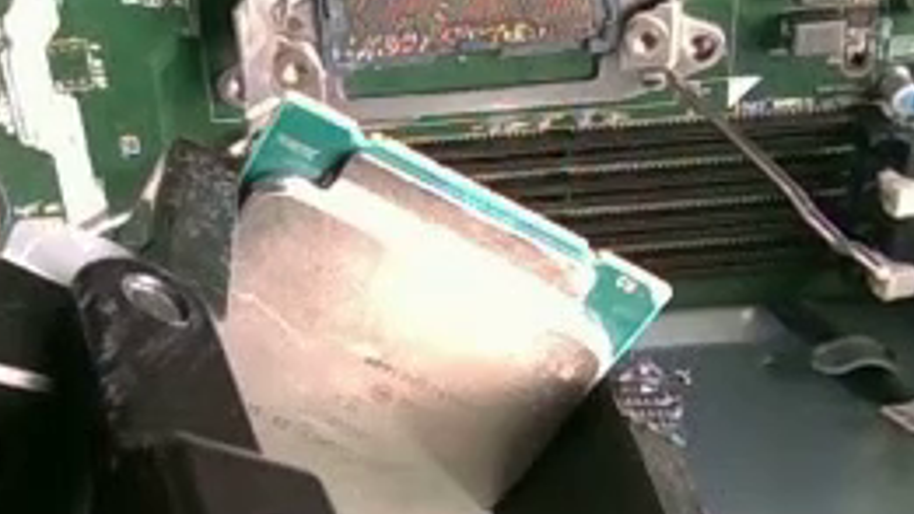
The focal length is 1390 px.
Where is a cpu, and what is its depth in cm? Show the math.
Position in the image: (414, 354)
Edges: (239, 195), (538, 449)
Size in pixels = sqrt((538 - 239)**2 + (449 - 195)**2) = 392 px
Real size ~ 4.2 cm
Distance = focal length * real size / size in pixels = 1390 * 4.2 / 392 = 14.9 cm
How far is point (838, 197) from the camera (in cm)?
29.8
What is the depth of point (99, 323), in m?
0.111
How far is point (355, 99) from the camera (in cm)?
28.8
